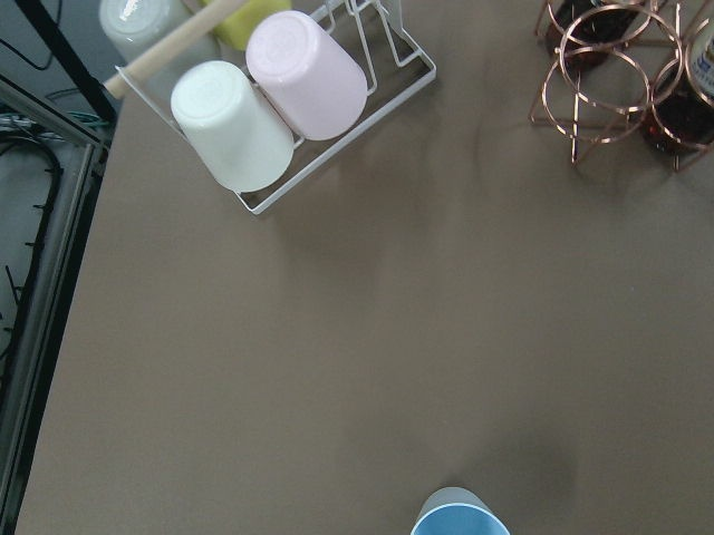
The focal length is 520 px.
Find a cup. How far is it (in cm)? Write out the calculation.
Position in the image: (239, 136)
Opposite edges: (192, 68), (272, 182)
Span in the image = sqrt((272 - 192)**2 + (182 - 68)**2) = 139 px
Actual span ~ 10.4 cm
Depth = focal length * actual span / span in the image = 520 * 10.4 / 139 = 38.9 cm
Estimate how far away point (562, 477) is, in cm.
45.3
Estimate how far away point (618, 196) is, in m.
0.494
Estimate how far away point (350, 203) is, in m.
0.531
